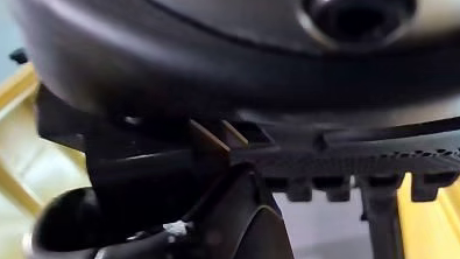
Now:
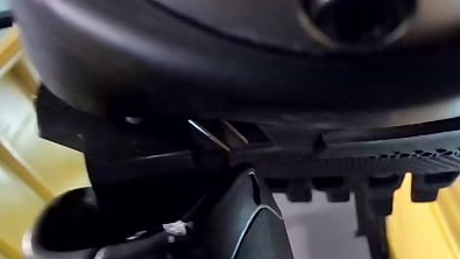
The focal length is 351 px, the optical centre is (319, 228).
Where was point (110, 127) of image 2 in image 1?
on the gripper
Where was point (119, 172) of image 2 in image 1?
on the gripper
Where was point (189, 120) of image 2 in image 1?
on the gripper
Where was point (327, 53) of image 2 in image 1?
on the gripper
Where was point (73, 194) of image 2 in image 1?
on the gripper
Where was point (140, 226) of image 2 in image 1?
on the gripper
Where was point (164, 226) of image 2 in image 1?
on the gripper
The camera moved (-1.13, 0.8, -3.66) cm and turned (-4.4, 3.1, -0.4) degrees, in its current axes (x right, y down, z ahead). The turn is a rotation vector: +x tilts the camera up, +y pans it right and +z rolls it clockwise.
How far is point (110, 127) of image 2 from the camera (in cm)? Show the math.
Same point in image 1: it moves with the camera, so can't triangulate
Depth ≈ 6.1 cm
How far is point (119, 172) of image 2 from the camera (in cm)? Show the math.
Same point in image 1: it moves with the camera, so can't triangulate
Depth ≈ 6.2 cm
